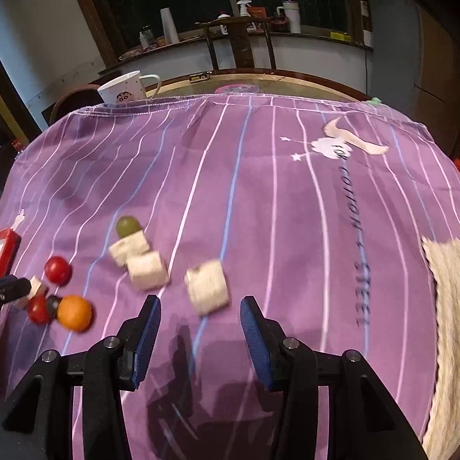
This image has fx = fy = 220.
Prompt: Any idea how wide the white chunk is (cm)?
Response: Approximately 2.8 centimeters.

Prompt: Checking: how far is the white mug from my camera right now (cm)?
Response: Approximately 34.7 centimeters.

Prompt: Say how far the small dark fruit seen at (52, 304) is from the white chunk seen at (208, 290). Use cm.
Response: Approximately 15.8 centimeters.

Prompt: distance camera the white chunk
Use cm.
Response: Approximately 14.5 centimeters.

